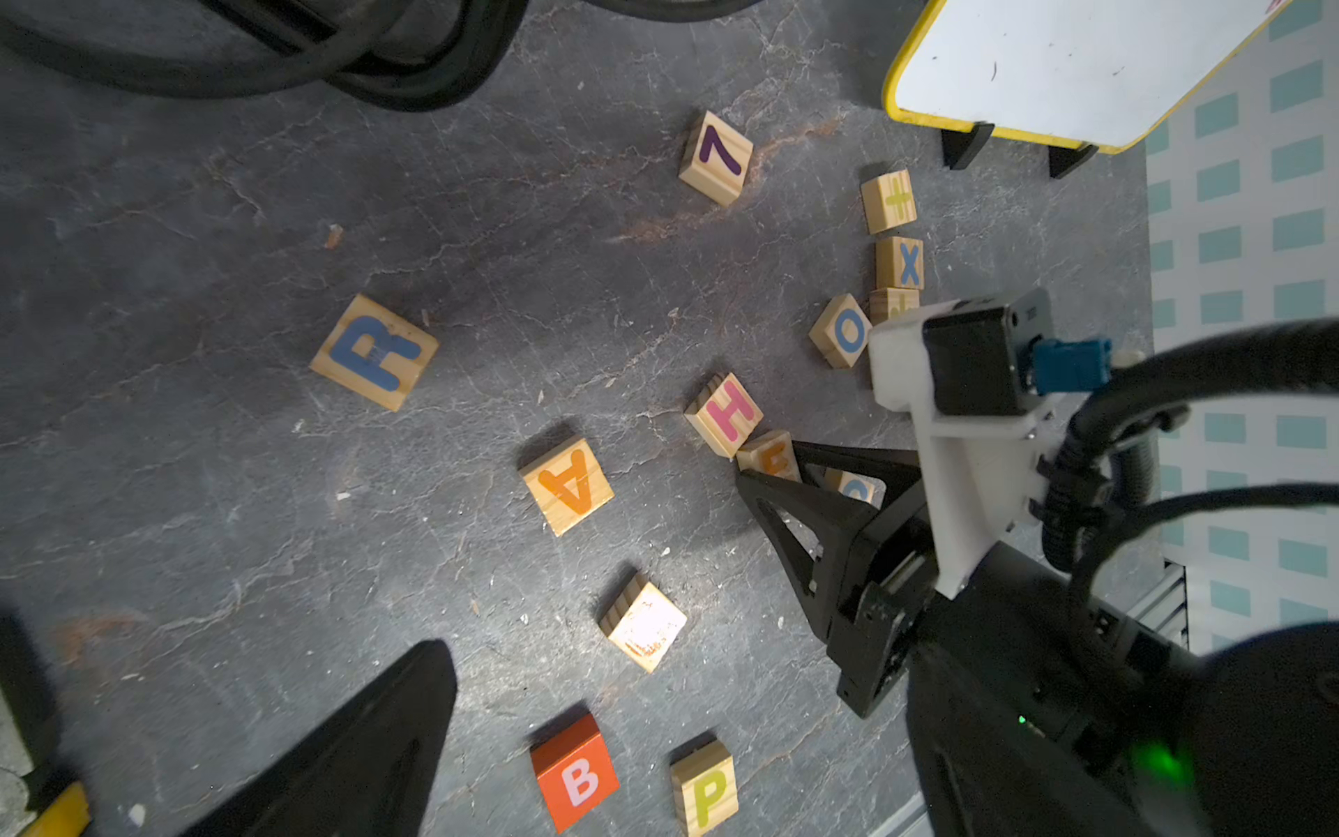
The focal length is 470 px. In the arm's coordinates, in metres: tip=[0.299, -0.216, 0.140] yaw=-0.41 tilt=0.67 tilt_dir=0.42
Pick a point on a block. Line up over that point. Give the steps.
Block: at (374, 356)
Where the gripper would land: (538, 530)
Gap right in the image ≈ -0.060 m
Gap up in the image ≈ 0.068 m
Image right, in the arm's axes = (cos(yaw), sin(yaw)) = (cos(-0.41), sin(-0.41)) = (0.917, -0.399)
Image up, in the arm's axes = (-sin(yaw), cos(yaw)) = (0.399, 0.917)
Move = gap right × image right + gap up × image up = -0.060 × (0.917, -0.399) + 0.068 × (0.399, 0.917) = (-0.028, 0.086) m
New position = tip + move = (0.299, -0.216) + (-0.028, 0.086) = (0.271, -0.130) m
Distance to move = √((-0.028)² + 0.086²) = 0.090 m
Lined up to begin with (within 0.02 m)? 0.090 ≥ 0.02, so no
